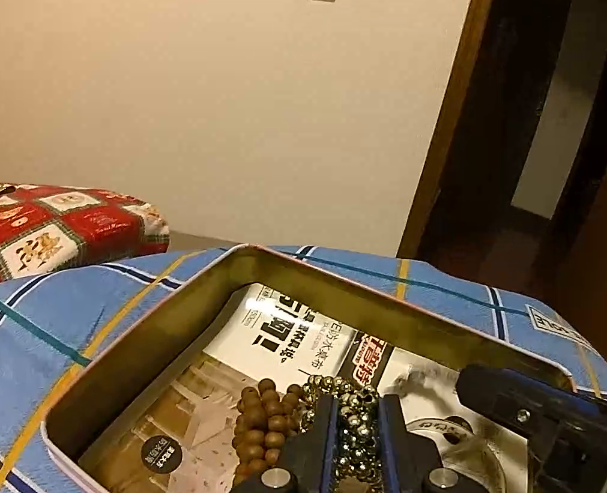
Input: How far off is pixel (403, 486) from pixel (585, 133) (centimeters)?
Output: 318.0
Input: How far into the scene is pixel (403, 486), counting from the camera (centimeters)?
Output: 6.7
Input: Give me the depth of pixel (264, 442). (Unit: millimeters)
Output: 125
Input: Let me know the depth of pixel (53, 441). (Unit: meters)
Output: 0.095
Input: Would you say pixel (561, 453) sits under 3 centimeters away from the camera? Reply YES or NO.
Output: NO
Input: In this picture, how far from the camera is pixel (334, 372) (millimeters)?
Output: 188
